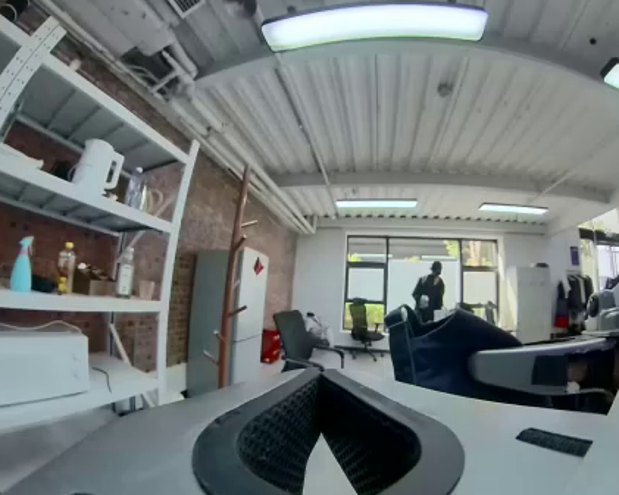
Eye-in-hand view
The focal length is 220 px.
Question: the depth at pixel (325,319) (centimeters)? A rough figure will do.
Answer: 454 centimeters

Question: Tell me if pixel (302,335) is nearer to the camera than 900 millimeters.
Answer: nope

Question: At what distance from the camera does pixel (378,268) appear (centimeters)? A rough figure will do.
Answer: 466 centimeters

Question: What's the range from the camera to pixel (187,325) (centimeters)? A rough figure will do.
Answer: 194 centimeters

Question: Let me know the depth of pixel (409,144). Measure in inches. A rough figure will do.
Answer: 92 inches

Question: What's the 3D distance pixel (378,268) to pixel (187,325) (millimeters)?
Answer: 3836 millimeters

